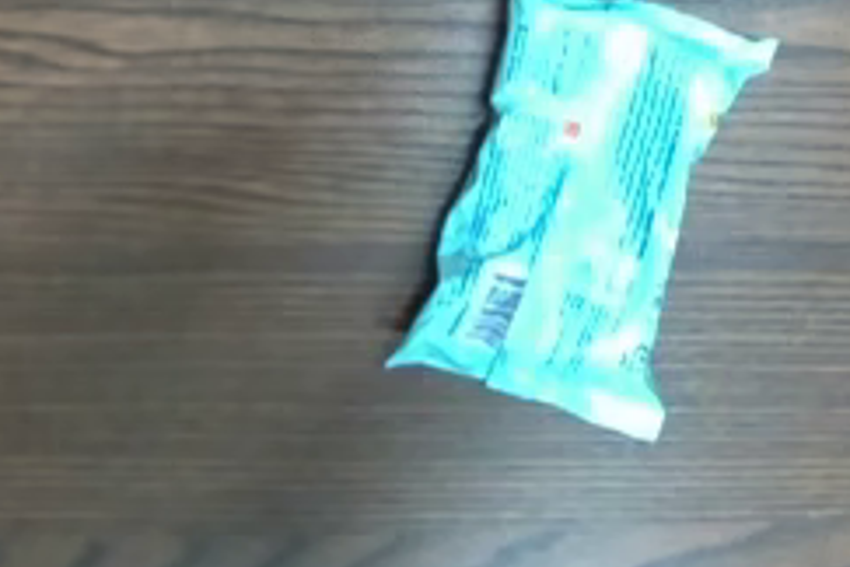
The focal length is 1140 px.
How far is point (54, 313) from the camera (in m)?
0.347
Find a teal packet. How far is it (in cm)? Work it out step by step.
Position in the image: (620, 82)
Opposite edges: (523, 396), (652, 4)
Size in the image = √((652 − 523)² + (396 − 4)²) = 413 px
Physical size ≈ 12.1 cm
Distance = focal length × physical size / size in the image = 1140 × 12.1 / 413 = 33.4 cm
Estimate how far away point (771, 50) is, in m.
0.334
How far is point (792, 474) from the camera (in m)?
0.365
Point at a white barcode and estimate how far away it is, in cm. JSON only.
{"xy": [501, 295], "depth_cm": 33.0}
